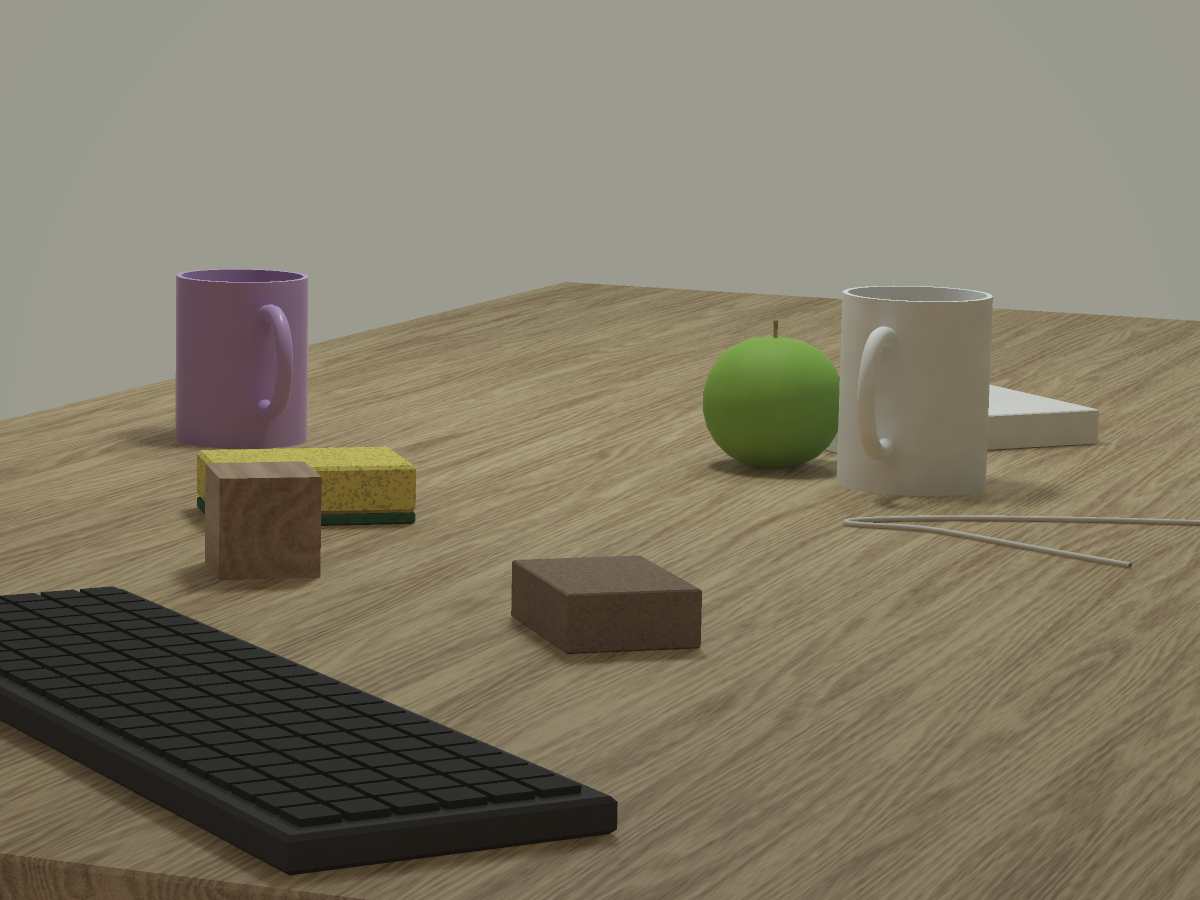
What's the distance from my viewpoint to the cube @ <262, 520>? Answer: roughly 1.77 m
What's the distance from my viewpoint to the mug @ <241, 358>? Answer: roughly 2.18 m
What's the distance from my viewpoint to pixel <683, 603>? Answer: roughly 1.63 m
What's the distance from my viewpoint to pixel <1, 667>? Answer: roughly 1.48 m
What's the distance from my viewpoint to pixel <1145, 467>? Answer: roughly 2.19 m
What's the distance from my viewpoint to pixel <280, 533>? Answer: roughly 1.78 m
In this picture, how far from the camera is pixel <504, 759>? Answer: roughly 1.35 m
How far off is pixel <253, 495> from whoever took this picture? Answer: roughly 1.77 m
